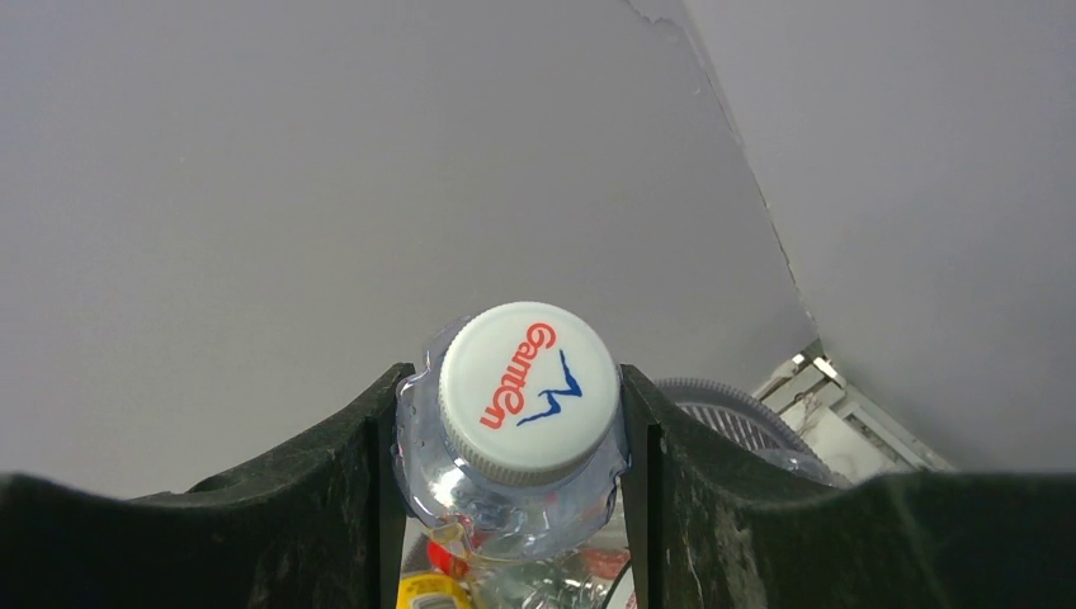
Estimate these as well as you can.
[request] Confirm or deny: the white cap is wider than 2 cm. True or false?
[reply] True
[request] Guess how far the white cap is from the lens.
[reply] About 10.9 cm
